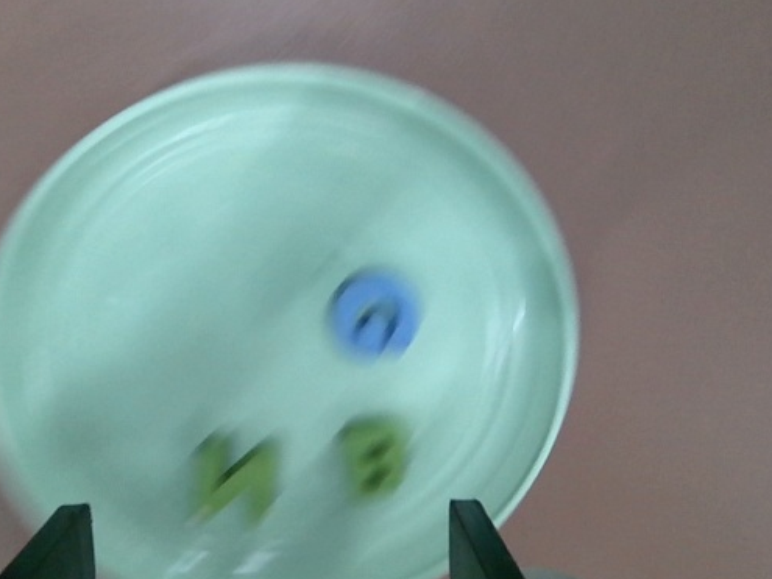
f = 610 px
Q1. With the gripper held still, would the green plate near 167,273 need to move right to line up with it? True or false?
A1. True

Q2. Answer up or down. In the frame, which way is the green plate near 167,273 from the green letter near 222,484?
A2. Up

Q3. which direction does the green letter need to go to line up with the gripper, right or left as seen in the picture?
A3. Right

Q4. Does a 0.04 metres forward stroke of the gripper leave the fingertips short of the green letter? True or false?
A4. True

